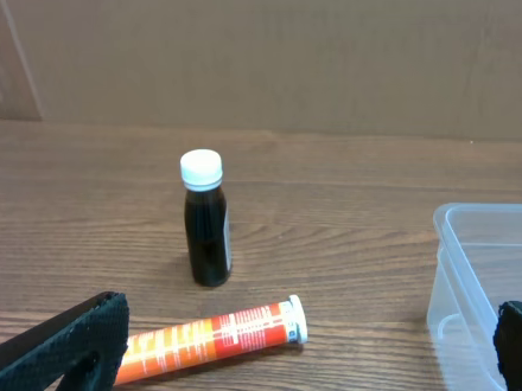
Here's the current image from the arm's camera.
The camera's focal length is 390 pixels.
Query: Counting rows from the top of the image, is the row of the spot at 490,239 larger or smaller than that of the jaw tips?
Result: The row number is smaller for the spot at 490,239.
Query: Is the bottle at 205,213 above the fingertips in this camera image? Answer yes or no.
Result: Yes.
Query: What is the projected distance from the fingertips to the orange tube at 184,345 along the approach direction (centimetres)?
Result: Around 10 centimetres to go.
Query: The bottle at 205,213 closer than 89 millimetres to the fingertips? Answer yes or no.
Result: No
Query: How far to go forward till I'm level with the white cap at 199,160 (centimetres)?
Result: 19 centimetres forward.
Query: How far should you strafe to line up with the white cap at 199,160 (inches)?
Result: Around 3 inches to the left.
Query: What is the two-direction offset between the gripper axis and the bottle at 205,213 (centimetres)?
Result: In the gripper's own frame, pointing the fingers straight at the bottle at 205,213 calls for a shift of 8 centimetres to the left and 8 centimetres down.
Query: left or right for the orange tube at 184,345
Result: Left for the orange tube at 184,345.
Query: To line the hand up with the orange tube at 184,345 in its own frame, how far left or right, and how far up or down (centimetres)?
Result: It's 8 centimetres to the left and 13 centimetres down in the gripper's frame.
